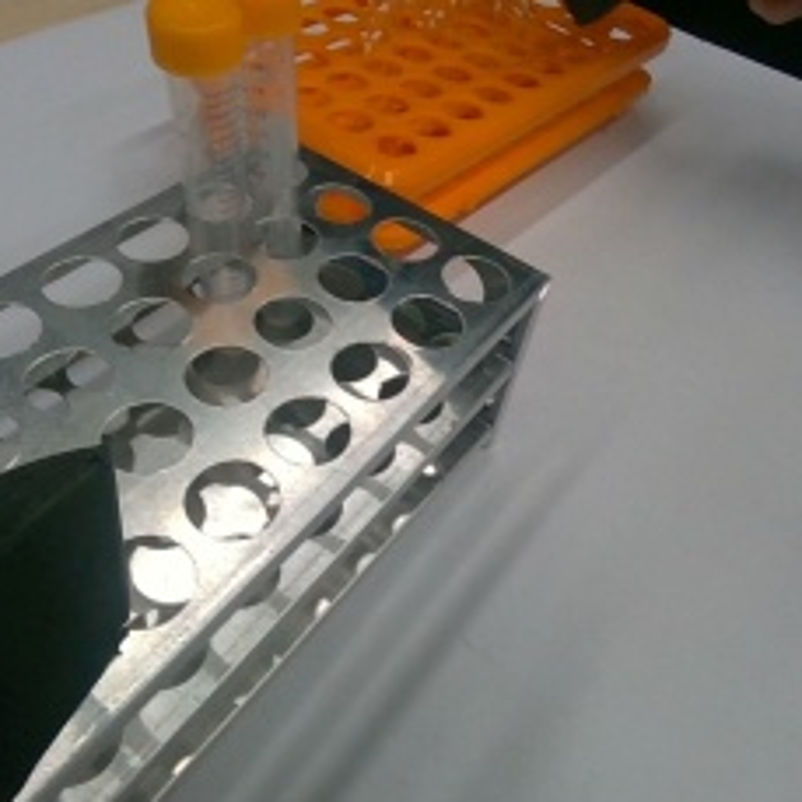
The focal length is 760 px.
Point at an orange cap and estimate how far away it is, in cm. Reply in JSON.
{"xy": [183, 40], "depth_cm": 16.5}
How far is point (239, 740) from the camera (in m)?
0.193
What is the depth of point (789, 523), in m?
0.266
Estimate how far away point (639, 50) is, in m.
0.387
